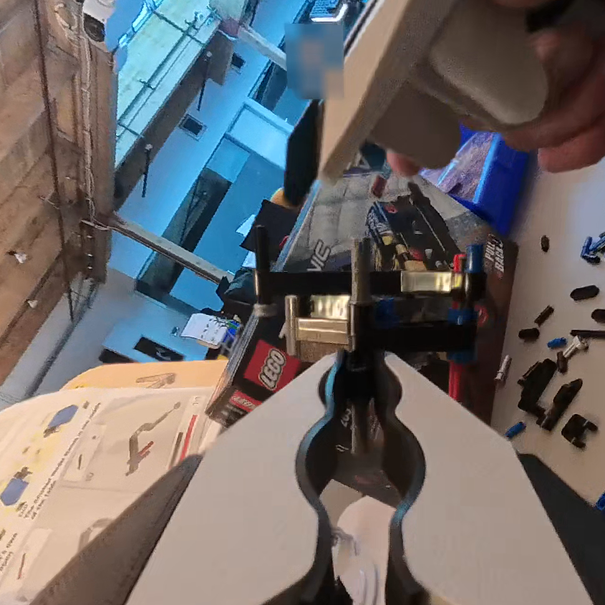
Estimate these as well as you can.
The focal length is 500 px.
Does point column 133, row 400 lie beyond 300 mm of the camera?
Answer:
Yes.
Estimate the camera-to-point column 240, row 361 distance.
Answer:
317 mm.
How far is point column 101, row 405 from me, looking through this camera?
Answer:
490 mm.
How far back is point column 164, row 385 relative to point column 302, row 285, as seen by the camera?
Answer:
319 mm.
